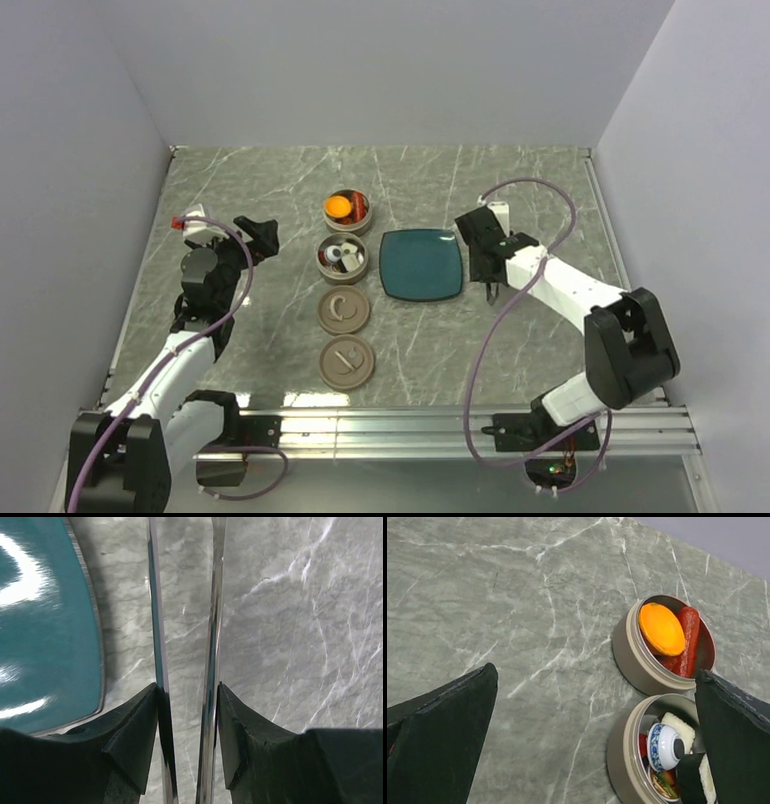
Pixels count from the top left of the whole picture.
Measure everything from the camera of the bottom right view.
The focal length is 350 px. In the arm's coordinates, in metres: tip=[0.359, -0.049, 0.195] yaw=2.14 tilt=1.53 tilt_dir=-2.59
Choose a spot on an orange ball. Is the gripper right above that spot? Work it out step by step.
Orange ball: at (662, 628)
Where the gripper would land: (490, 775)
Offset right in the picture ~ 0.135 m
Offset up in the picture ~ 0.157 m
Picture right, in the arm's axes = (cos(yaw), sin(yaw)) = (cos(2.14), sin(2.14)) = (-0.539, 0.842)
Picture up, in the arm's axes = (-sin(yaw), cos(yaw)) = (-0.842, -0.539)
Move = offset right * picture right + offset up * picture up = 0.135 * (-0.539, 0.842) + 0.157 * (-0.842, -0.539) = (-0.205, 0.029) m
New position = tip + move = (0.359, -0.049) + (-0.205, 0.029) = (0.154, -0.020) m
Distance to move = sqrt((-0.205)**2 + 0.029**2) = 0.207 m
Lined up (within 0.02 m)? 0.207 >= 0.02, so no
